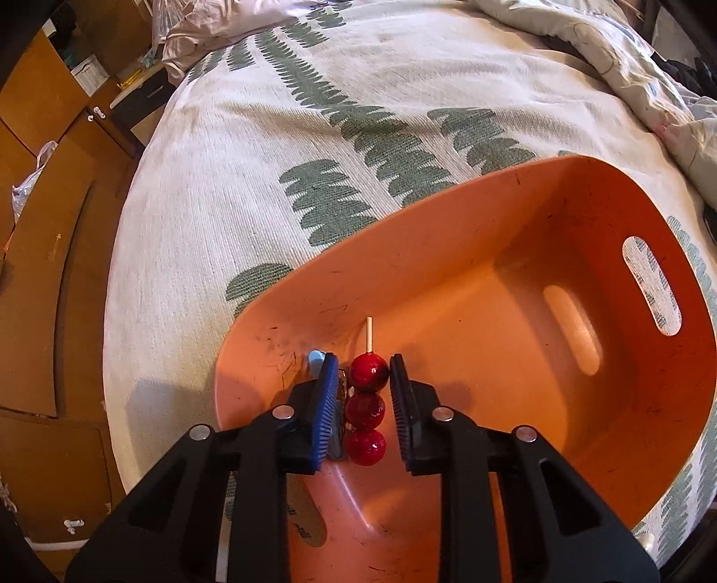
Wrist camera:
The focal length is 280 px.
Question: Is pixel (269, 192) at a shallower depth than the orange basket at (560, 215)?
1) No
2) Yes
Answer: 1

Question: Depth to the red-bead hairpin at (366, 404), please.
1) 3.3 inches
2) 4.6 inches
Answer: 2

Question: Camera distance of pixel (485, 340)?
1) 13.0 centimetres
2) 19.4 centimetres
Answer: 1

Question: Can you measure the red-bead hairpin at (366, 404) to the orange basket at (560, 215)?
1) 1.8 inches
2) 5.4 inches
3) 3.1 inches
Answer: 2

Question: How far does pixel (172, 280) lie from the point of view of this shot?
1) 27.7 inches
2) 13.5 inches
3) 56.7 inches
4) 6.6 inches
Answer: 4

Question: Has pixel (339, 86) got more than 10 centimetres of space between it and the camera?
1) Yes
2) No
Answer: 1

